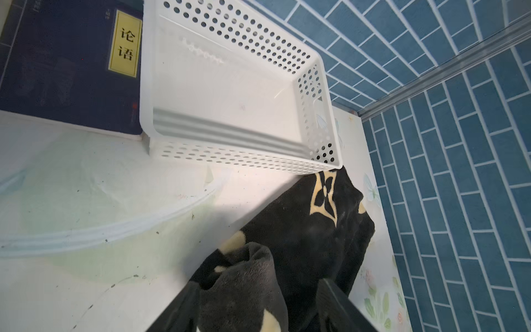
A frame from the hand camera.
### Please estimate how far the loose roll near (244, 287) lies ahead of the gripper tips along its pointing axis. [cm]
5.9 cm

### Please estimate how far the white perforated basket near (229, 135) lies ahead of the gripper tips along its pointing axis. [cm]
25.0 cm

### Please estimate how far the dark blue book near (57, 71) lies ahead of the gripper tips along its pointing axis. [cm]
17.4 cm

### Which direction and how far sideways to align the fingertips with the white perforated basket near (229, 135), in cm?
5.6 cm left

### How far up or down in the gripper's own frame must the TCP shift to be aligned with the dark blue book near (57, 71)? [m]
0.089 m up

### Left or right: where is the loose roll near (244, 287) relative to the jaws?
Left

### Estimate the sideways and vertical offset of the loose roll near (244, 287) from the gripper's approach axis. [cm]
1.7 cm left; 9.9 cm down

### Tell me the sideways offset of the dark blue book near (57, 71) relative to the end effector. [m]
0.232 m left

